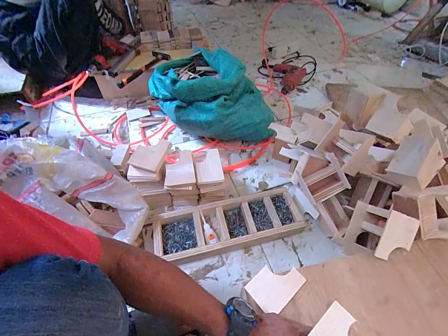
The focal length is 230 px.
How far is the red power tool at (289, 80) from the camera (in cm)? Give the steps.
Edges: (273, 70), (306, 70)
Actual size across the line of sight: about 16.5 cm
Size in the image = 306 - 273 = 33 px
Depth = focal length * actual size / size in the image = 230 * 16.5 / 33 = 115.0 cm
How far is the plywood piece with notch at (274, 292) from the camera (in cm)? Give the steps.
Edges: (257, 304), (294, 267)
Actual size across the line of sight: about 10.1 cm
Size in the image = sqrt((294 - 257)^2 + (304 - 267)^2) = 52 px
Depth = focal length * actual size / size in the image = 230 * 10.1 / 52 = 44.7 cm
